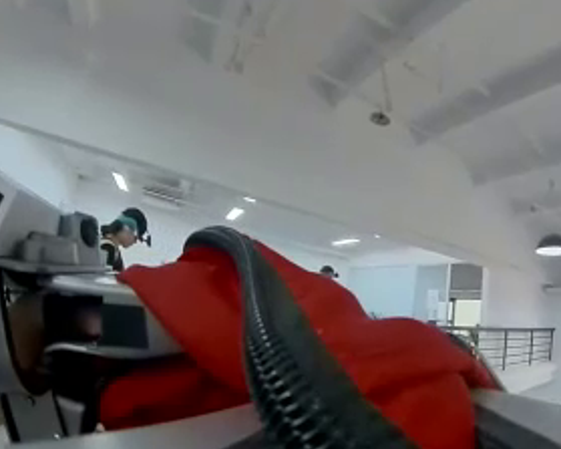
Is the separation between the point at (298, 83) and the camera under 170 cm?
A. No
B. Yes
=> A
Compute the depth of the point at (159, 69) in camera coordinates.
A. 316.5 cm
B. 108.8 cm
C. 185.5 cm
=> A
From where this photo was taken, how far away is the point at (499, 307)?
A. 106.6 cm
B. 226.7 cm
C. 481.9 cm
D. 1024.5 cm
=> C
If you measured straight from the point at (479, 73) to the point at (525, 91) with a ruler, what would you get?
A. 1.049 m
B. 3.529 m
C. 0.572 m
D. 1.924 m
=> C
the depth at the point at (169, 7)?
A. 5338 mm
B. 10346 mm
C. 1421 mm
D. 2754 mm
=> D
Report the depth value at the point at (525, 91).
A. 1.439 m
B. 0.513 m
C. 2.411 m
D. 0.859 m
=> C
